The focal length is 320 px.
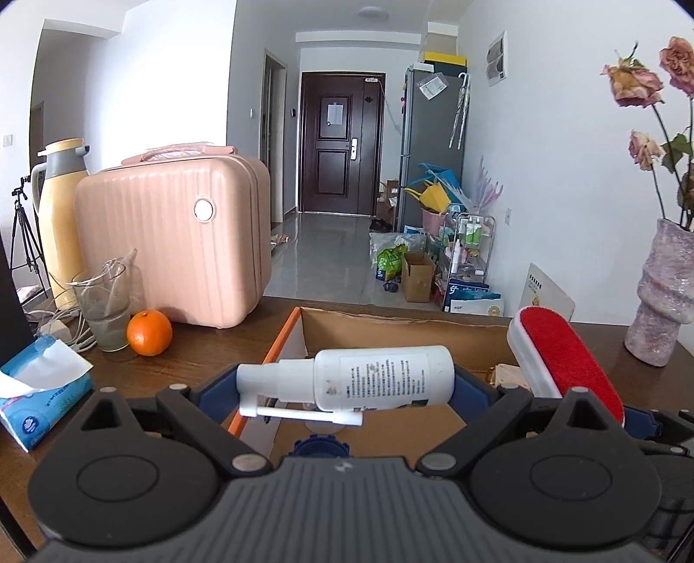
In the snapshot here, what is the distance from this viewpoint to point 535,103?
1201 mm

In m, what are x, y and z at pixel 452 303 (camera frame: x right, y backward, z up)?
(0.552, -1.613, -0.075)

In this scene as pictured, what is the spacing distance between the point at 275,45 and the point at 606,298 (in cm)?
382.4

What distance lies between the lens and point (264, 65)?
8.965 feet

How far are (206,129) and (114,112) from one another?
1.174 m

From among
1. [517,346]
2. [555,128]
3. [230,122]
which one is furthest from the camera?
[230,122]

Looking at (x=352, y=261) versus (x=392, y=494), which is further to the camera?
(x=352, y=261)

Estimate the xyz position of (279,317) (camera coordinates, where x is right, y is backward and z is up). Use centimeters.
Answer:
(-9.9, -48.6, -4.3)

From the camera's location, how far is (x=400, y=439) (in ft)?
0.937

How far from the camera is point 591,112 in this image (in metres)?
0.773

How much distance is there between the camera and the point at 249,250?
408 mm

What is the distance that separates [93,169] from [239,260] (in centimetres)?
344.8

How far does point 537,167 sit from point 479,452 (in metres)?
1.615

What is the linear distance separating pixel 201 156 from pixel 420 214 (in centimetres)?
263.3

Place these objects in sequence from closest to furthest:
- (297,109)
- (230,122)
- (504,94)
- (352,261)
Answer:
1. (504,94)
2. (230,122)
3. (352,261)
4. (297,109)

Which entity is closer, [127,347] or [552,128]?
[127,347]

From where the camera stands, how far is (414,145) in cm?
265.5

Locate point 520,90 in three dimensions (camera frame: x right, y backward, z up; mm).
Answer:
(963, -1344, 1093)

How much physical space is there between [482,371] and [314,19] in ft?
14.104

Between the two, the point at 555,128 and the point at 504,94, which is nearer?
the point at 555,128

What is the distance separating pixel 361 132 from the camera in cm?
416.7

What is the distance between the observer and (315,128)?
4202 mm

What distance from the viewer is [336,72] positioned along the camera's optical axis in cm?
379.8
